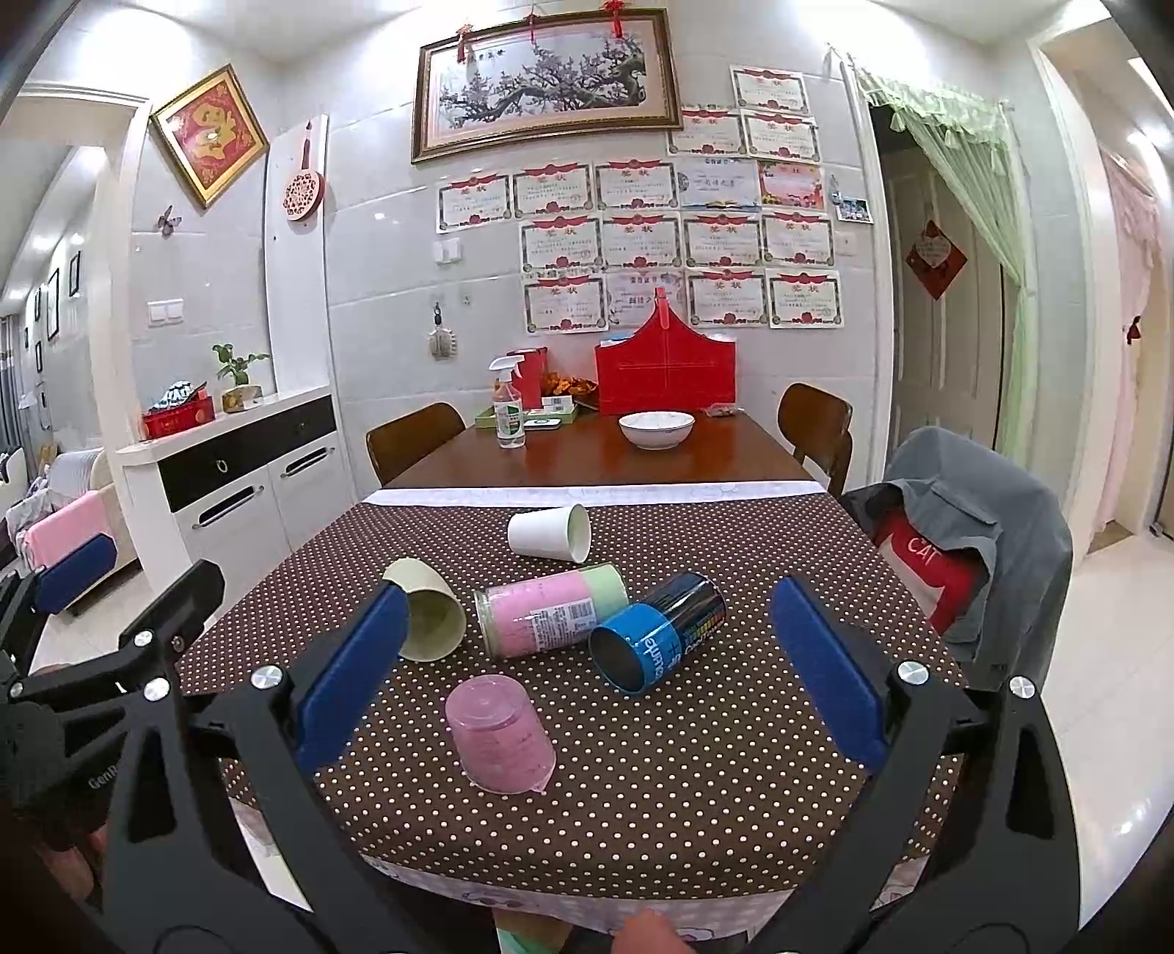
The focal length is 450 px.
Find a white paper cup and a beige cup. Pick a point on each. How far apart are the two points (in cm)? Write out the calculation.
White paper cup: at (556, 534), depth: about 52.7 cm
Beige cup: at (438, 617), depth: about 41.0 cm
Difference across the image: about 12.9 cm
Depth difference = 52.7 - 41.0 = 11.7 cm
Straight-line distance = sqrt(difference across the image^2 + depth difference^2) = sqrt(12.9^2 + 11.7^2) = 17.4 cm
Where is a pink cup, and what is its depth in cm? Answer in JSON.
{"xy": [503, 743], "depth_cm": 23.3}
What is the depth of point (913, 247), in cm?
177.8
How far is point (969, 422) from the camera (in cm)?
164.9
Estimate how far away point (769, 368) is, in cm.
145.0
